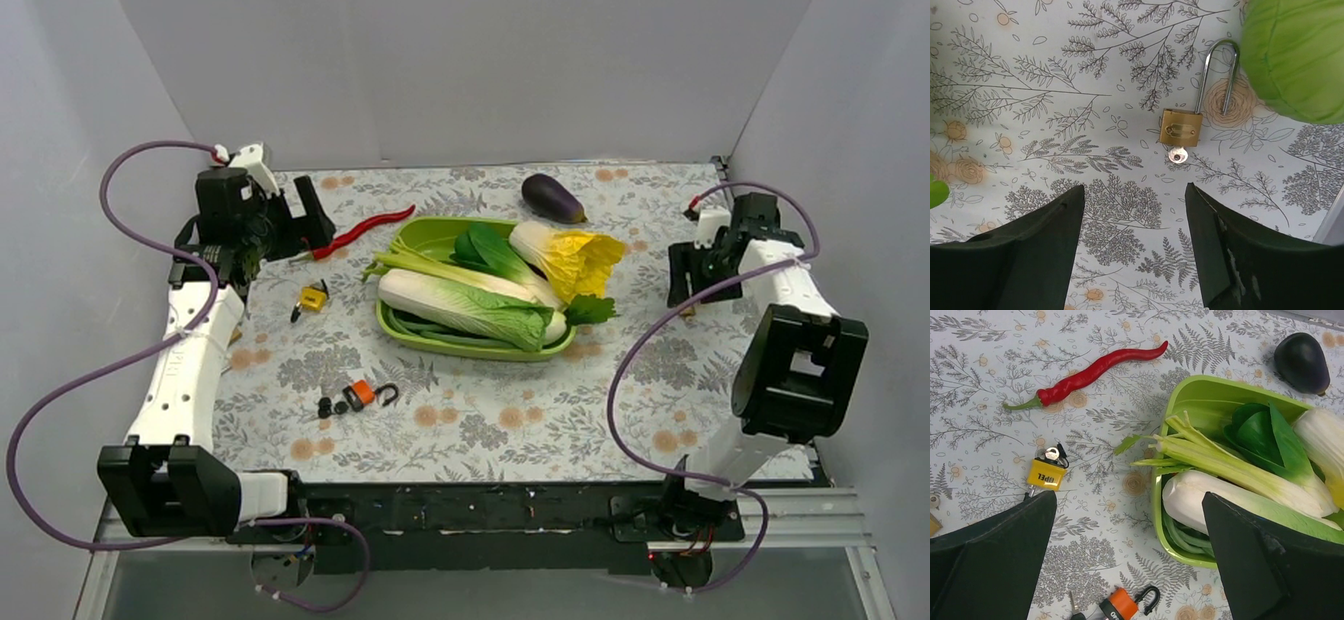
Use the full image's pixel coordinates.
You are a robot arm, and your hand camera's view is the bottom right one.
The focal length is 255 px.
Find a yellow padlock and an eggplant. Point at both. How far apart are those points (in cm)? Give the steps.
Yellow padlock: pixel (1046, 471), depth ≈ 34.5 cm
Eggplant: pixel (1302, 354), depth ≈ 45.8 cm
Gap in the image plane ≈ 47.7 cm
Depth gap = 45.8 − 34.5 = 11.3 cm
Distance = √(gap in the image plane² + depth gap²) = √(47.7² + 11.3²) = 49.0 cm
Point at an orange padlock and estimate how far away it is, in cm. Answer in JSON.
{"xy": [1119, 607], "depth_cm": 36.2}
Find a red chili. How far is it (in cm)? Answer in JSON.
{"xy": [1092, 371], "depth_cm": 39.0}
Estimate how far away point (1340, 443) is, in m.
0.371
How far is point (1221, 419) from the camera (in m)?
0.462
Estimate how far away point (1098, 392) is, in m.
0.406
